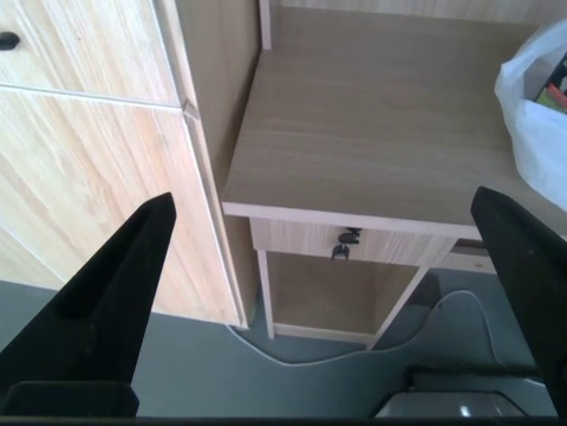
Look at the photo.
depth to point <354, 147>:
55.6 cm
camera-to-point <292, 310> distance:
103.4 cm
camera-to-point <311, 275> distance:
108.8 cm
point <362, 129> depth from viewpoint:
57.7 cm
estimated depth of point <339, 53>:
68.2 cm
